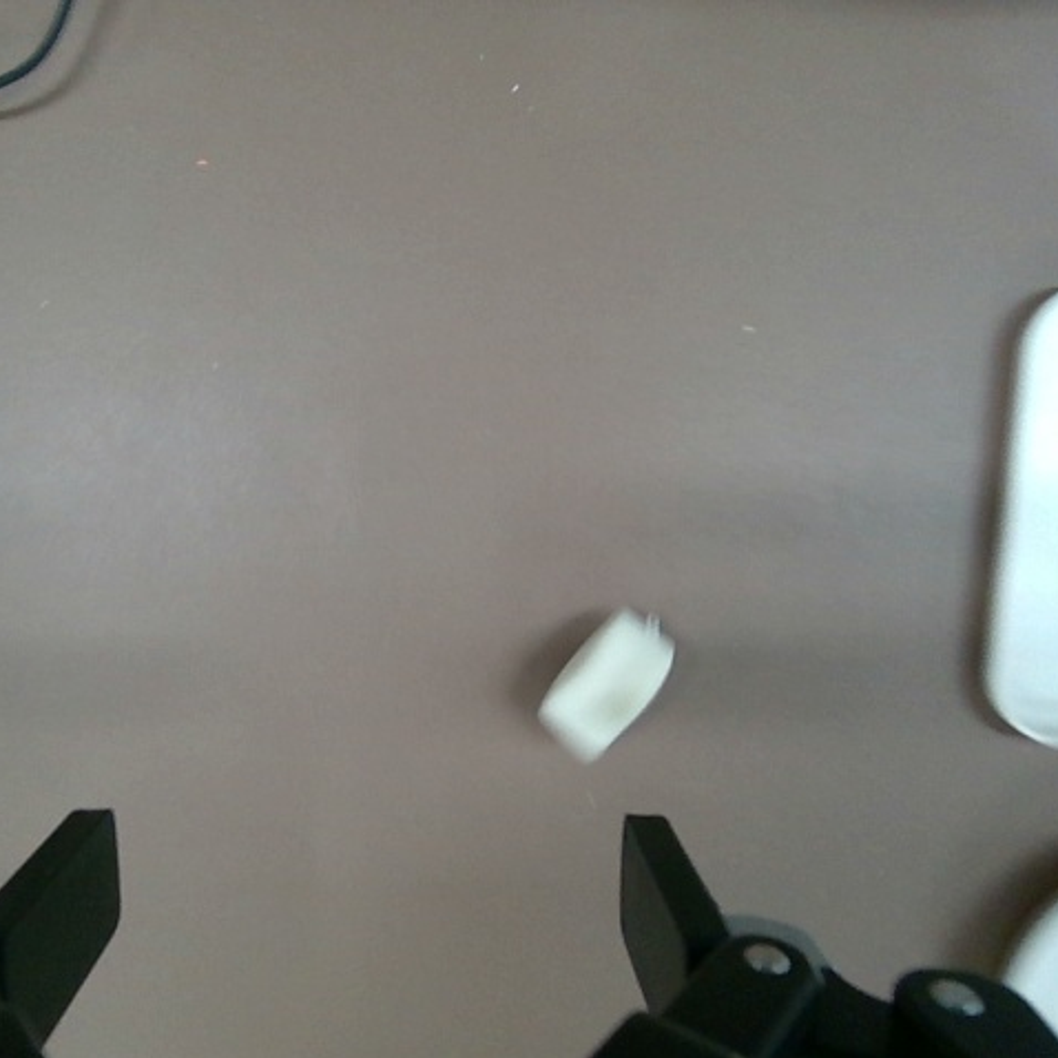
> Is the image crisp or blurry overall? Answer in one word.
Blurry
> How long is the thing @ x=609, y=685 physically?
Around 78 mm, longest side.
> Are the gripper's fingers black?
Yes, the gripper's fingers are black.
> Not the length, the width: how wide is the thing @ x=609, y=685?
I'd estimate 44 mm.
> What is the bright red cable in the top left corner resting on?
The cable in the top left corner is dark rather than bright red, and it is over a plain greyish-brown surface.
